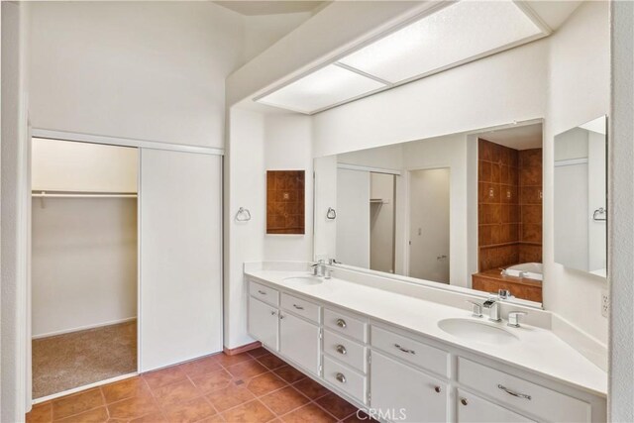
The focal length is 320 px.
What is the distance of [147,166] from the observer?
286 cm

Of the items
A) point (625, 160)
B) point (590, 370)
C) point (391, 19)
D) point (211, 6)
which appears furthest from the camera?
point (211, 6)

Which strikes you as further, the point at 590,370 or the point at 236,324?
the point at 236,324

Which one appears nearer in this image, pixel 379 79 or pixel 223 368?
pixel 379 79

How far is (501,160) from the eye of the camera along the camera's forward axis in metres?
2.01

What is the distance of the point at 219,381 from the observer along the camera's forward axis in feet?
8.93

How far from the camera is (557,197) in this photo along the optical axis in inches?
64.4

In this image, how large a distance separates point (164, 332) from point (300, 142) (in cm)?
226

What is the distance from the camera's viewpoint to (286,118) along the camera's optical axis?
3373mm

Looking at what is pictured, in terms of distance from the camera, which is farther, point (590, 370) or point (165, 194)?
point (165, 194)

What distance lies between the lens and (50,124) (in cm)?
242

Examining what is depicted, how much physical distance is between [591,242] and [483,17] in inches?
47.8

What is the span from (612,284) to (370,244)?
1.95 metres

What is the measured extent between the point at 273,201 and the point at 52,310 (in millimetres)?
2801

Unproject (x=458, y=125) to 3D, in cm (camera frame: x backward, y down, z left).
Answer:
(-214, -58, -95)

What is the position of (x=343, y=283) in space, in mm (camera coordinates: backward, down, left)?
(-2850, 647, -235)

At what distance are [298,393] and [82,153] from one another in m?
3.60

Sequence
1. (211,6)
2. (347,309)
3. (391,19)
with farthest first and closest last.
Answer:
(211,6) > (347,309) > (391,19)

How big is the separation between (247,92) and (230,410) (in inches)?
102

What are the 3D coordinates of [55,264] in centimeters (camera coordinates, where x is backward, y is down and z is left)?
(-360, 59, 295)

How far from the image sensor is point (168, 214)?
2980 mm

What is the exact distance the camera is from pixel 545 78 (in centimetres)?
173

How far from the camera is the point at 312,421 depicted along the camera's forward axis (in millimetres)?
2215
